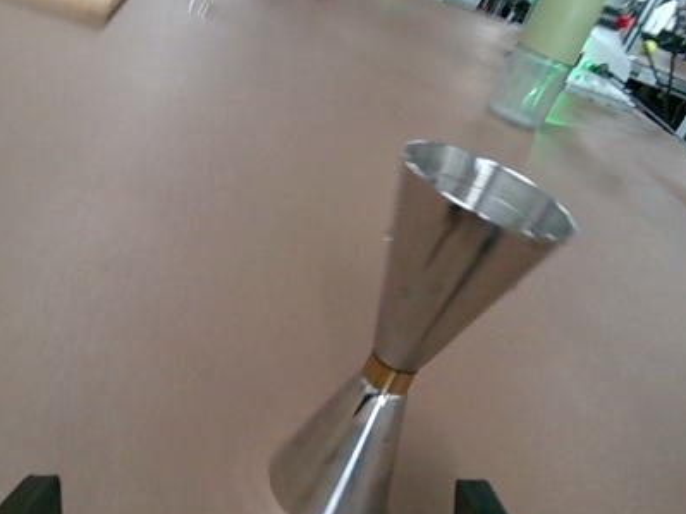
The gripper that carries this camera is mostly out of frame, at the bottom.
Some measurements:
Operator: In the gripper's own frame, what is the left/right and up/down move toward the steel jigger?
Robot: right 4.2 cm and up 4.1 cm
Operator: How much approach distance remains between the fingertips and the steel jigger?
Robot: 1.1 cm
